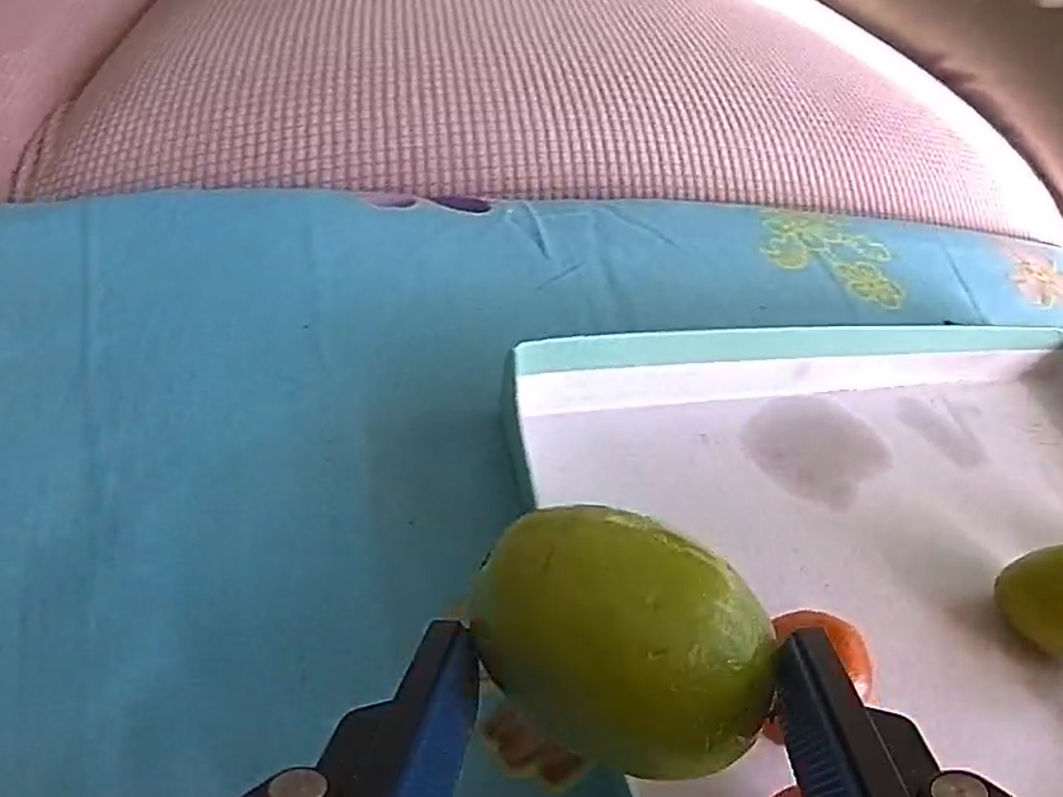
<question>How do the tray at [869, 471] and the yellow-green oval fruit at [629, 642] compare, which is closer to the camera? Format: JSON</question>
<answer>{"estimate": "yellow-green oval fruit"}</answer>
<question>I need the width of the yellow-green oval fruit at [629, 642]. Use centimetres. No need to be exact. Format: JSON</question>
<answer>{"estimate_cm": 5}</answer>
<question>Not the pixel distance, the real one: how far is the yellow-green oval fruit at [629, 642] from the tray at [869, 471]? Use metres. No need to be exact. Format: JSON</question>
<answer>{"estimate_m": 0.20}</answer>
